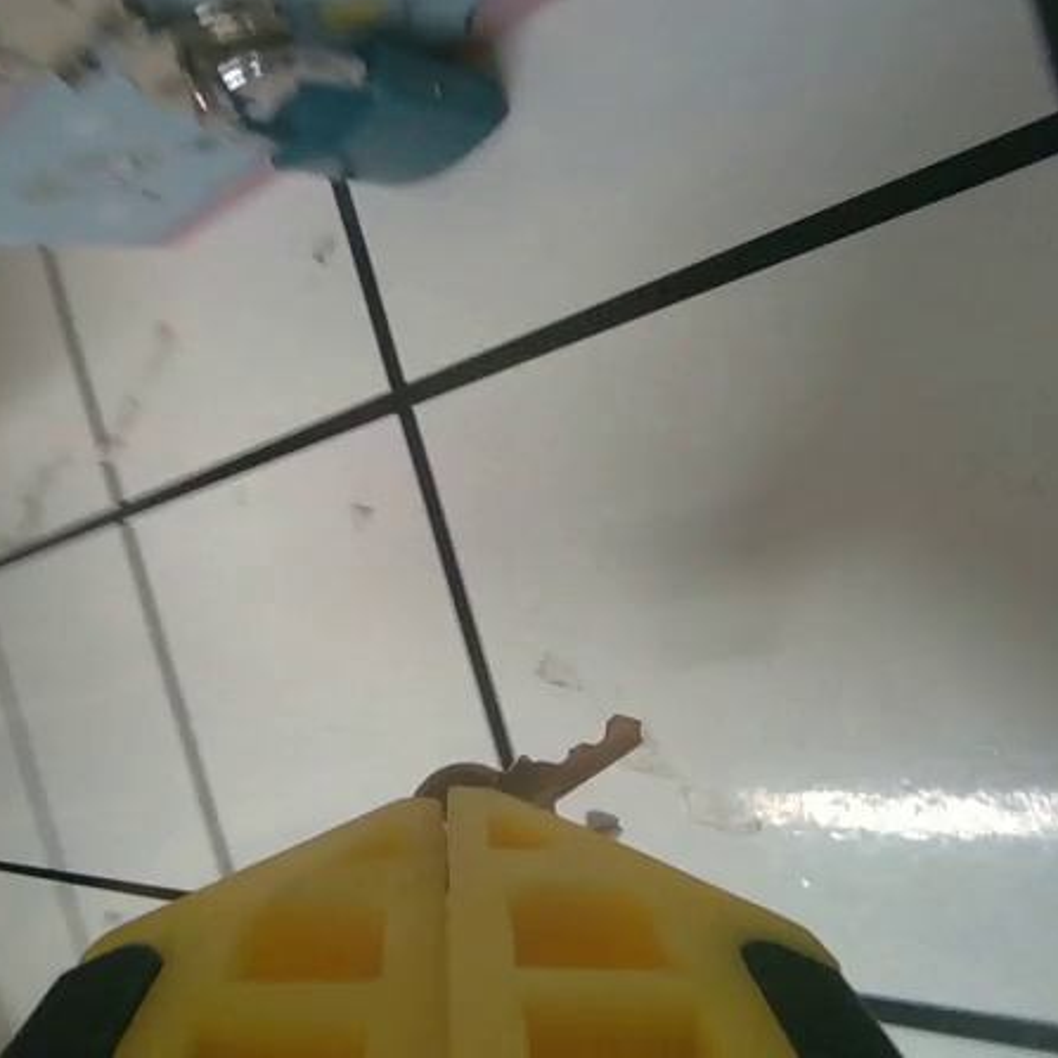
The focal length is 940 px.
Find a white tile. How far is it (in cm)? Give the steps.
Position in the image: (834, 519)
Edges: (744, 282), (956, 1002)
Size in the image = √((956 − 744)² + (1002 − 282)²) = 751 px
True size ≈ 9.4 cm
Distance = focal length × true size ÷ size in the image = 940 × 9.4 ÷ 751 = 11.8 cm
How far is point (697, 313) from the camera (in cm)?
12.2
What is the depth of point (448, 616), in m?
0.162
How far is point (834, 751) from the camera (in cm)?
12.1
